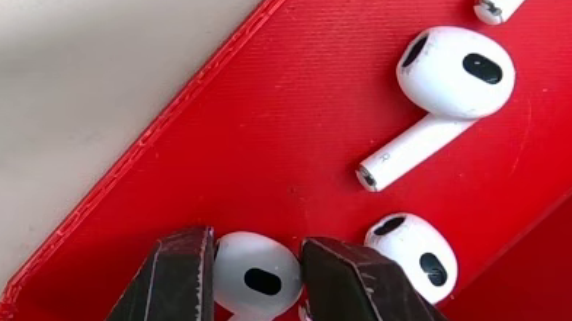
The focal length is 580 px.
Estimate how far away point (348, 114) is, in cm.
10.1
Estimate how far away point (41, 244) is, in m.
0.106
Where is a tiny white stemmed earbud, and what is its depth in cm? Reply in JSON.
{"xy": [456, 73], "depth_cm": 9.0}
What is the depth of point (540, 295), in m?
0.105
